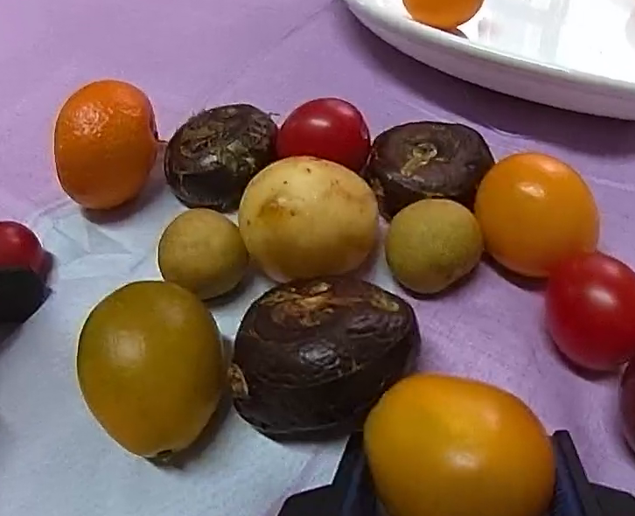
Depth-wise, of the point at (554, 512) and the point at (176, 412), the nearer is the point at (554, 512).
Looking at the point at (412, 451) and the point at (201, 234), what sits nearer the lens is the point at (412, 451).
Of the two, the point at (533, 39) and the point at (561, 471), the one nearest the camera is the point at (561, 471).
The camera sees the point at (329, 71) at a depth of 23.2 centimetres.
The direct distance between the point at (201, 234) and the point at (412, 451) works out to 8.6 centimetres.
